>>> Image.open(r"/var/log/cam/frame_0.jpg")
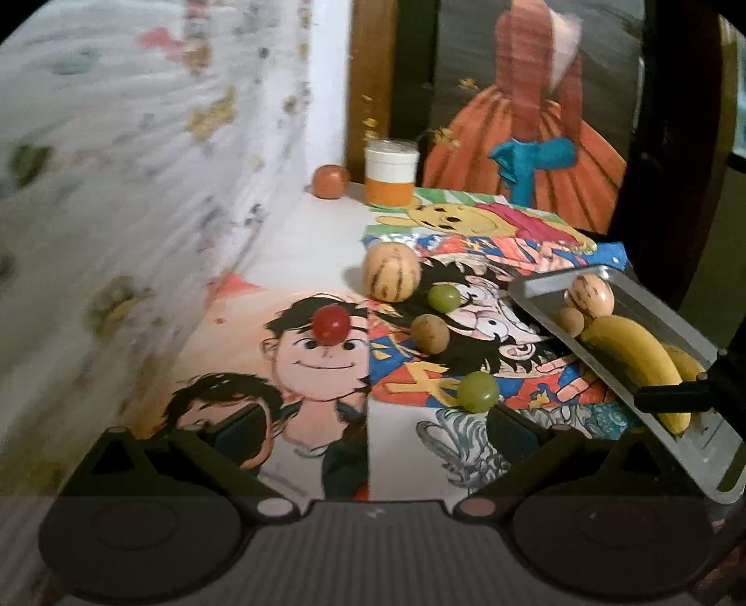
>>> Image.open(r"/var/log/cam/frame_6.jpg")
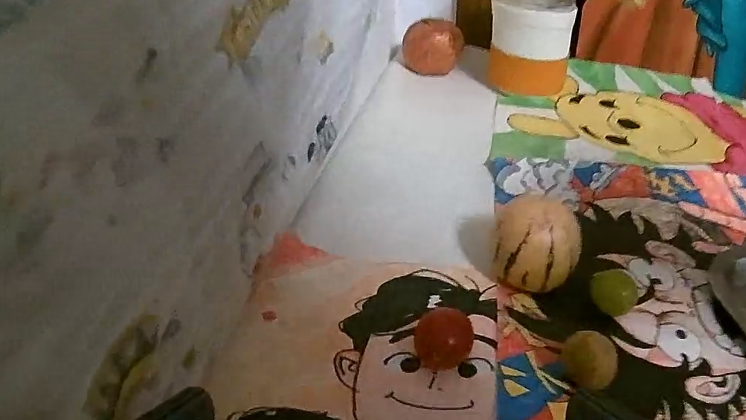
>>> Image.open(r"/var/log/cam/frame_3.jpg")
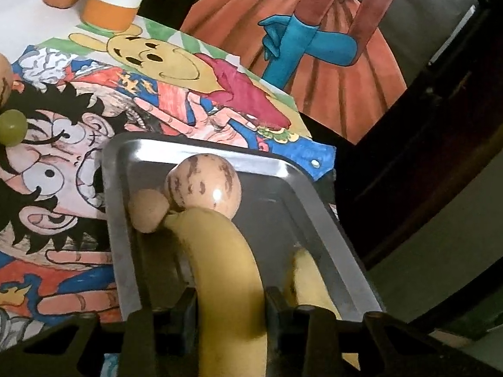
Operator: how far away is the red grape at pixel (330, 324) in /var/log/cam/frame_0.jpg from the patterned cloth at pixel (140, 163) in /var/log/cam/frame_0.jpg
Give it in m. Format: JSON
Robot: {"answer_m": 0.163}
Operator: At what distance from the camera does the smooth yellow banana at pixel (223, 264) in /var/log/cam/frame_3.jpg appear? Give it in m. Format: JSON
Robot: {"answer_m": 0.150}
